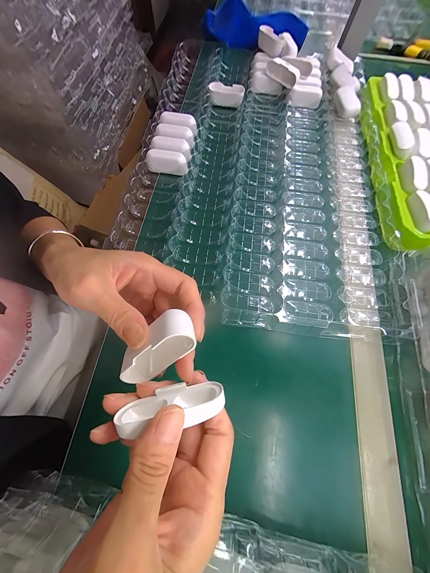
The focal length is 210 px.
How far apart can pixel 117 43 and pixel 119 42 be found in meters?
0.02

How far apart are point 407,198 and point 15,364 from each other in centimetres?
54.3

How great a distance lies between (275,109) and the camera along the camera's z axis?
408mm

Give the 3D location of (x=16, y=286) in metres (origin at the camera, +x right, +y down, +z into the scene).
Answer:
(-0.199, 0.000, 0.211)

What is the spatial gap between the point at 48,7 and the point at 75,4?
0.10 metres

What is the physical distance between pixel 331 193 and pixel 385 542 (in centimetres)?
42.1

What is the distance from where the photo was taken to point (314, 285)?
0.28m

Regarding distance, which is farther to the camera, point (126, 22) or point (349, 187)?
point (126, 22)

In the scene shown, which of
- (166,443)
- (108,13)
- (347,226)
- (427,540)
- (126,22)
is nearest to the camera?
(166,443)

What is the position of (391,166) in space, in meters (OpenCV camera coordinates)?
(0.291, -0.198, 0.347)

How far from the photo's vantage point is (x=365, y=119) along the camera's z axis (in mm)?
398

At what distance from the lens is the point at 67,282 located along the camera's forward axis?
14.6cm

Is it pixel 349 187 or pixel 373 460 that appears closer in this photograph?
pixel 373 460

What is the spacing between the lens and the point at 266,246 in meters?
0.31

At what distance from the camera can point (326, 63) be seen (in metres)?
0.44

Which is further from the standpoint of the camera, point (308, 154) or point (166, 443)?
point (308, 154)

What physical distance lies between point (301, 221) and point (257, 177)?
10.6cm

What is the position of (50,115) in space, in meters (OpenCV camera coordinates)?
(-0.443, -0.462, 0.569)

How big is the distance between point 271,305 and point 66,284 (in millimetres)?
219

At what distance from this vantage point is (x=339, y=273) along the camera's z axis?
0.29m

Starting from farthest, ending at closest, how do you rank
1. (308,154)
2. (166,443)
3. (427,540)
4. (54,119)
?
(54,119) > (308,154) > (427,540) > (166,443)

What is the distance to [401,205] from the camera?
12.33 inches

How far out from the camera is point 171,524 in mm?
101
